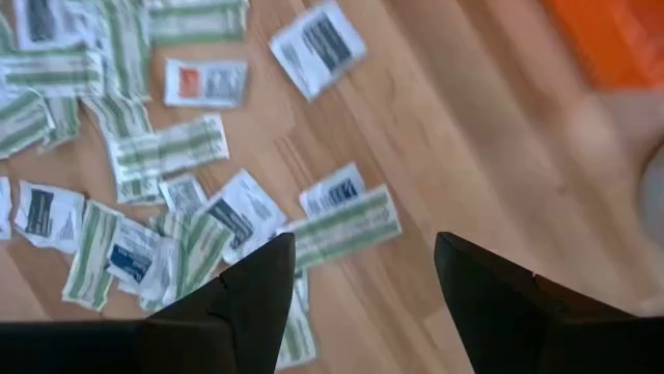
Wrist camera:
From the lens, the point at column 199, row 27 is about 9.7 inches away.
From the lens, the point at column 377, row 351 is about 10.1 inches away.
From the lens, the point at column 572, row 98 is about 9.1 inches away.
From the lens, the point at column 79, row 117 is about 10.1 inches away.
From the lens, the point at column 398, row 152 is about 9.6 inches away.
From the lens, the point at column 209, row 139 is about 9.9 inches away.
